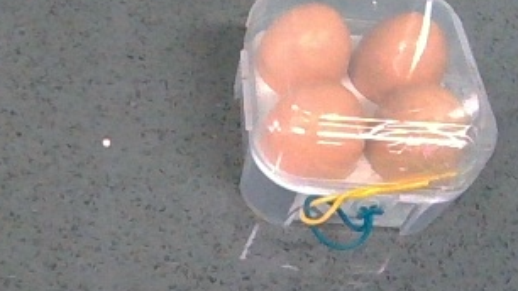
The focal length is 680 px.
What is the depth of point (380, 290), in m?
0.288
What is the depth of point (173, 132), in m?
0.323
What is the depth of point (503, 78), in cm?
37.7
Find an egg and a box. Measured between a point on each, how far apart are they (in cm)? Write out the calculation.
Egg: pixel (303, 48), depth ≈ 28.6 cm
Box: pixel (400, 82), depth ≈ 29.2 cm
Offset across the image ≈ 4.5 cm
Depth offset = 29.2 - 28.6 = 0.6 cm
Distance = sqrt(offset across the image^2 + depth offset^2) = sqrt(4.5^2 + 0.6^2) = 4.5 cm
